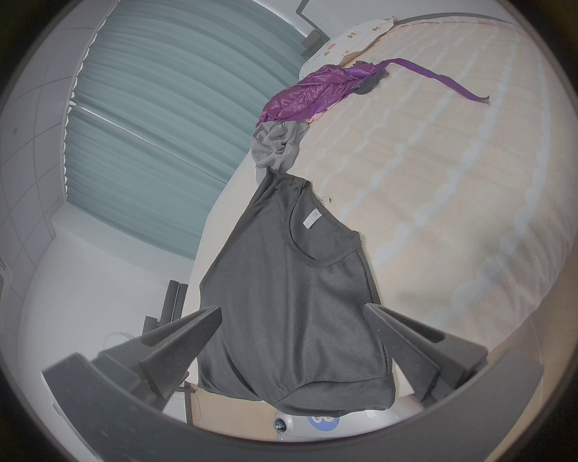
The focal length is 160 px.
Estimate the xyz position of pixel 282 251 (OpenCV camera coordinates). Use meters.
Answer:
(-0.011, 0.034, 0.266)

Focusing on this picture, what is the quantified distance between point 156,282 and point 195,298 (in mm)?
2083

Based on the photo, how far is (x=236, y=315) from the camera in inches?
11.66

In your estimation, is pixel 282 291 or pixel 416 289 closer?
pixel 416 289

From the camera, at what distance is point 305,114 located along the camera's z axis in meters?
0.40

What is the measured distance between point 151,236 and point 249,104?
2.41 meters

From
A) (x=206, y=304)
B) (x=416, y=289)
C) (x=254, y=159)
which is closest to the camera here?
(x=416, y=289)

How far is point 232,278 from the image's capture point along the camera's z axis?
15.07 inches

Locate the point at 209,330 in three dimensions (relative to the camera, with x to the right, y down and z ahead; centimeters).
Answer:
(-4.5, 5.6, 7.3)

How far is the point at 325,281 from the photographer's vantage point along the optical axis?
17.6 centimetres

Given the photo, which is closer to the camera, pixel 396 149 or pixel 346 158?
pixel 396 149

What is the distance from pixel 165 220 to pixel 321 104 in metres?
2.43

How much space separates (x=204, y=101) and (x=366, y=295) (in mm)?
1796

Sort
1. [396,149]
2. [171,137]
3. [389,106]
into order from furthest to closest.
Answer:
[171,137] → [389,106] → [396,149]

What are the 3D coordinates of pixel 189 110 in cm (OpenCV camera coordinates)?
(-94.9, -114.6, 108.8)

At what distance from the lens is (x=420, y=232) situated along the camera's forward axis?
117mm

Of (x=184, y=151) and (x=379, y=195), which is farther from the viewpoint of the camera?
(x=184, y=151)

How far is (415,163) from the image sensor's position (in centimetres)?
14.0

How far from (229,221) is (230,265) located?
0.28 m

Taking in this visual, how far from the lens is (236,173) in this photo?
1.22 metres

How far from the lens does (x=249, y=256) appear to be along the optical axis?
14.03 inches

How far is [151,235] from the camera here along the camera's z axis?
2013mm

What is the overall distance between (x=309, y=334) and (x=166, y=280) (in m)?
2.82
